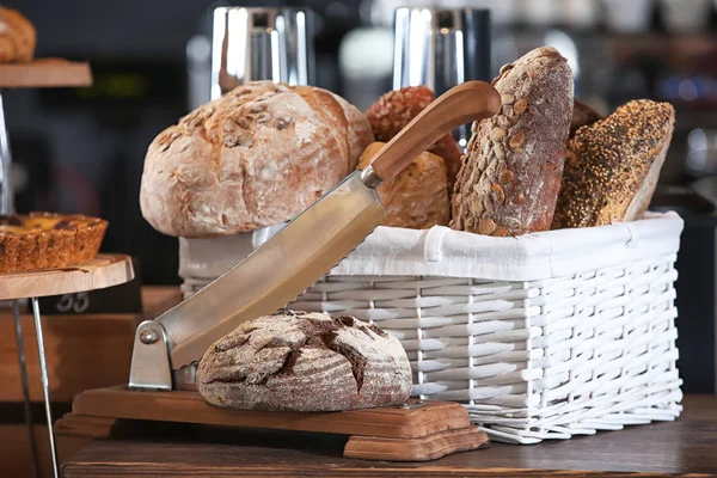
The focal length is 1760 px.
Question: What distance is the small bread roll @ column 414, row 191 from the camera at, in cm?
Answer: The camera is 167.7 centimeters from the small bread roll @ column 414, row 191.

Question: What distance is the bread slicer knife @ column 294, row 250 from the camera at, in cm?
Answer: The camera is 158.2 centimeters from the bread slicer knife @ column 294, row 250.

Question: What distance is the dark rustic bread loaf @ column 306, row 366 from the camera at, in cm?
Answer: The camera is 150.6 centimeters from the dark rustic bread loaf @ column 306, row 366.

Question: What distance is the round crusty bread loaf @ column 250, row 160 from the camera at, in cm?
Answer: The camera is 164.3 centimeters from the round crusty bread loaf @ column 250, row 160.

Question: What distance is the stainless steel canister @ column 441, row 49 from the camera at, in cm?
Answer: The camera is 189.8 centimeters from the stainless steel canister @ column 441, row 49.

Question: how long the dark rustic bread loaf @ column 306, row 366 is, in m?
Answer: I make the dark rustic bread loaf @ column 306, row 366 about 0.183 meters.

